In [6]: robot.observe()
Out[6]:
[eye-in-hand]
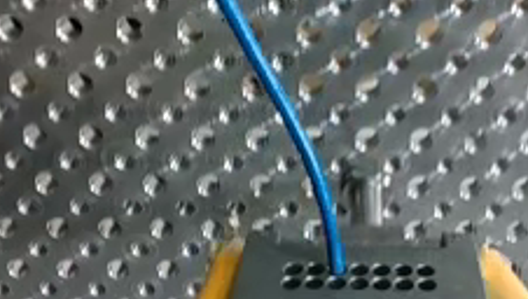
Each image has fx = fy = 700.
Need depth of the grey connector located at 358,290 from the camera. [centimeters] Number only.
11.2

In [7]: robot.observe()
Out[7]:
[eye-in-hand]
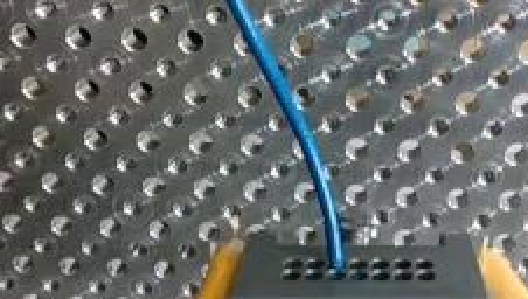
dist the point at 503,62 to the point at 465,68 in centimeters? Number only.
1.3

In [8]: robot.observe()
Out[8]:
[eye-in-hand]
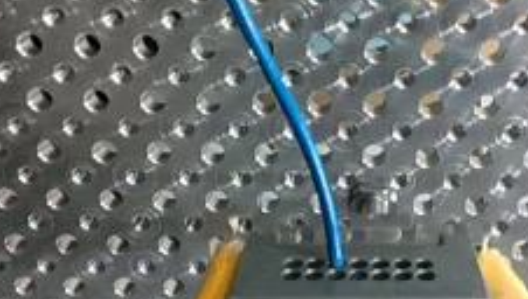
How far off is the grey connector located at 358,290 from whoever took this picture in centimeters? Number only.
10.9

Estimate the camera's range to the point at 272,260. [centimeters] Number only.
11.9

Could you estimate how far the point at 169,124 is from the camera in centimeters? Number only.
26.4

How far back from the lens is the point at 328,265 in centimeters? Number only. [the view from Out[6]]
11.7

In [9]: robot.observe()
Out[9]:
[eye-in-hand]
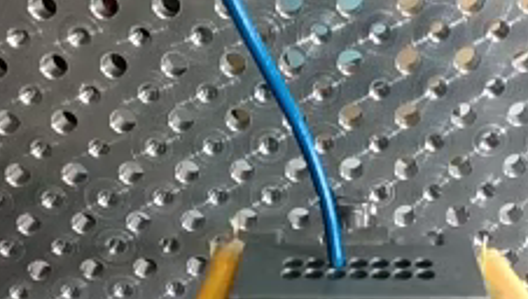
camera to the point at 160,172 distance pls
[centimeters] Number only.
26.2

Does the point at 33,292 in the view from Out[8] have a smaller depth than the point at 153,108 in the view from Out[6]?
nope

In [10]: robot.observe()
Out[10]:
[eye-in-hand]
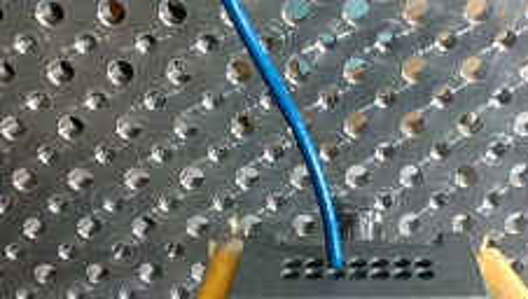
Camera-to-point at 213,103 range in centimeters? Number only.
25.2

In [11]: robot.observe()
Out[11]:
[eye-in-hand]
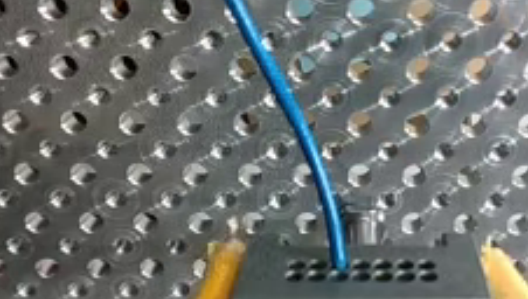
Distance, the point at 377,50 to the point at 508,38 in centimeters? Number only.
4.5

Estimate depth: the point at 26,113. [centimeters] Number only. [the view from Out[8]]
26.8

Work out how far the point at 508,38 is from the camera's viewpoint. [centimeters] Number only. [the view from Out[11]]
23.2

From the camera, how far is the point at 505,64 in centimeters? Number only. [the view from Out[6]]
23.5

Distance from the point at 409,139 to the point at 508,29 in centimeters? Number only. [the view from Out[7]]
5.3

